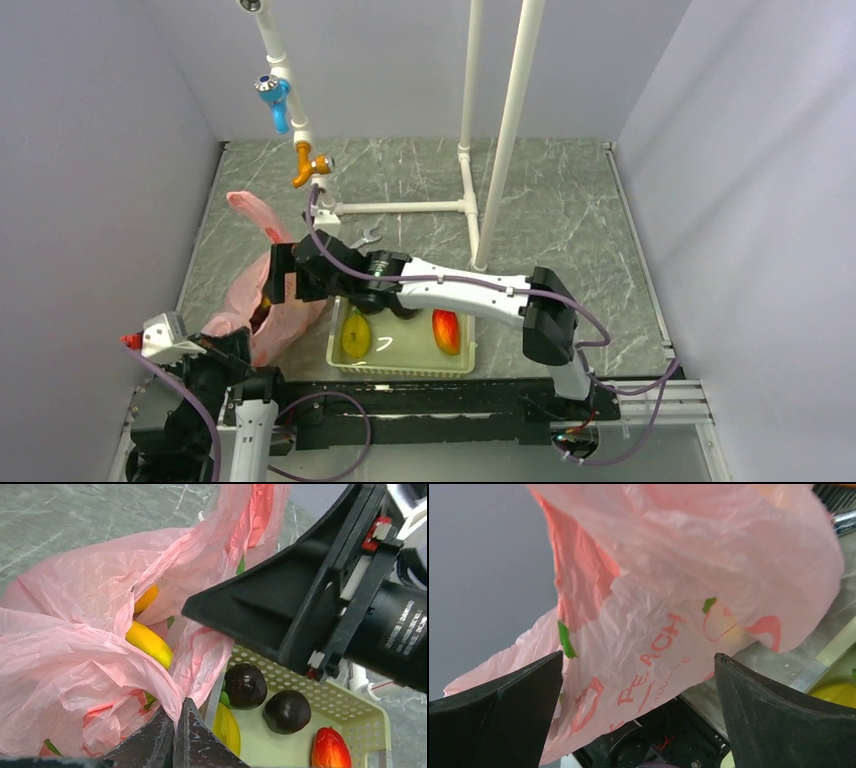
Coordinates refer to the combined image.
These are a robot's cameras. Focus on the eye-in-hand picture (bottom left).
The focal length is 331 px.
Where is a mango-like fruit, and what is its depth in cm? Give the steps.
Position in the image: (328, 749)
Opposite edges: (313, 746), (348, 749)
Span in pixels = sqrt((348 - 313)^2 + (749 - 746)^2) = 35 px
Physical span ≈ 5.2 cm
Distance from the camera = focal length * physical span / span in pixels = 331 * 5.2 / 35 = 49.2 cm
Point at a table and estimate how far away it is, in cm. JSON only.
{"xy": [23, 531], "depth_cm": 44.4}
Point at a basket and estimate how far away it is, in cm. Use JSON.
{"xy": [372, 726], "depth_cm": 50.8}
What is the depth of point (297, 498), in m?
0.773
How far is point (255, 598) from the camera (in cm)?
19.3
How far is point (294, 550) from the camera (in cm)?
18.1
